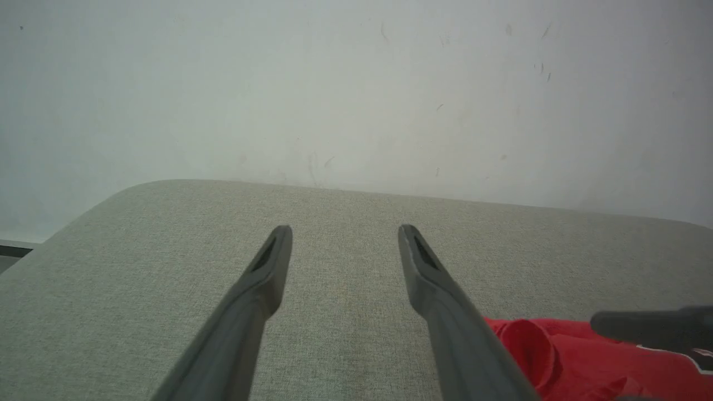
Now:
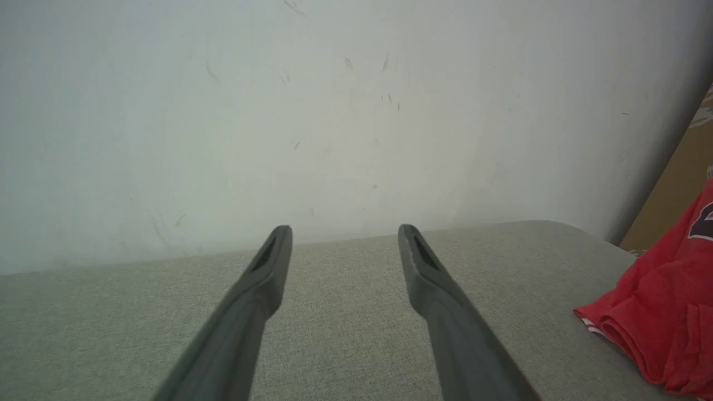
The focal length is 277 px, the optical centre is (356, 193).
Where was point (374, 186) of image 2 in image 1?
[503, 156]
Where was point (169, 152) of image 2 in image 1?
[333, 101]
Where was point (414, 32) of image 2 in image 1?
[583, 0]
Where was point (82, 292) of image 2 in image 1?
[276, 196]
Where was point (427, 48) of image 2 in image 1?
[594, 17]
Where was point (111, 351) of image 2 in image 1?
[313, 235]
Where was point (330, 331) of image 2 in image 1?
[478, 260]
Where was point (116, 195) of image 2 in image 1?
[287, 132]
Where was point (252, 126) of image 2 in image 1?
[404, 84]
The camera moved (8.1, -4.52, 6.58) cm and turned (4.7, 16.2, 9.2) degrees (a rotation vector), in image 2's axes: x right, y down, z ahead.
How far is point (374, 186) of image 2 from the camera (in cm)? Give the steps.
Match in image 1: (503, 156)
Lens distortion: small
With the camera's turn undone = (503, 156) rotated by (-4.7, -16.2, -9.2) degrees = (408, 167)
Parallax in x = 408 - 374 = 34 px
Pixels from centre = 408 - 356 = 52 px
Depth = (focal length · move right - pixels from centre · move ahead) / parallax = (277 · 8.1 - 52 · 6.58) / 34 = (2243.7 - 342.16) / 34 = 1901.54 / 34 = 55.9 cm
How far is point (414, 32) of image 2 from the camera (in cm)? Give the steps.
Match in image 1: (583, 0)
Lens distortion: too large to triangulate
Depth by eye ≈ 45.2 cm
